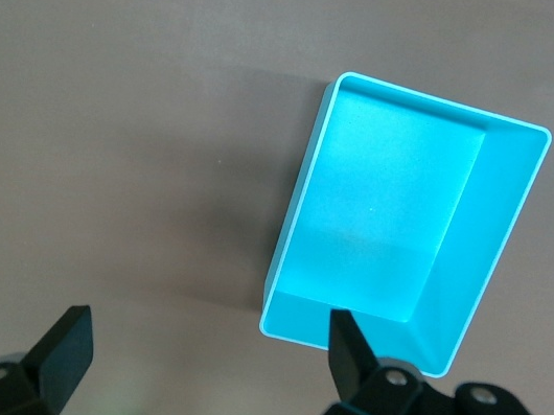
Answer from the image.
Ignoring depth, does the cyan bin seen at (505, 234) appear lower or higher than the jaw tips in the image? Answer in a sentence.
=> In the image, the cyan bin seen at (505, 234) appears higher than the jaw tips.
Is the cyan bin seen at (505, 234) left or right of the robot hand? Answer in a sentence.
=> To line up with the cyan bin seen at (505, 234), the gripper must shift right.
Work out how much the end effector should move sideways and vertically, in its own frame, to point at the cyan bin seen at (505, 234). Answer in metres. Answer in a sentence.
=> In the gripper frame, pointing the fingers straight at the cyan bin seen at (505, 234) calls for a shift of 0.311m right and 0.044m down.
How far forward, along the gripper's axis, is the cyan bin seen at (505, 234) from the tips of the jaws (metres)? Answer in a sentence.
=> The forward offset of the cyan bin seen at (505, 234) from the gripper's fingertips along the tool axis is 0.281m.
